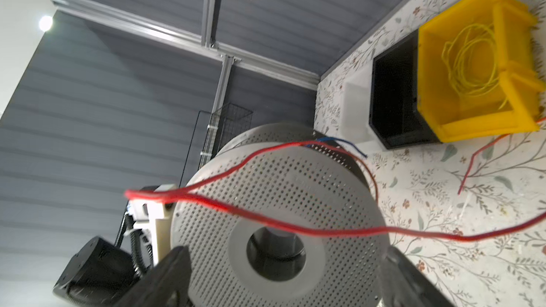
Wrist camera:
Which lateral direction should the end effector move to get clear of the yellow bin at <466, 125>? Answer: left
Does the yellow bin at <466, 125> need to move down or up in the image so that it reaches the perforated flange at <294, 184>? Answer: down
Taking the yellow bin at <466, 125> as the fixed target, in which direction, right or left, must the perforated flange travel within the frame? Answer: right
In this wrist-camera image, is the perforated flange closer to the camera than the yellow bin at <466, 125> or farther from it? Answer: closer
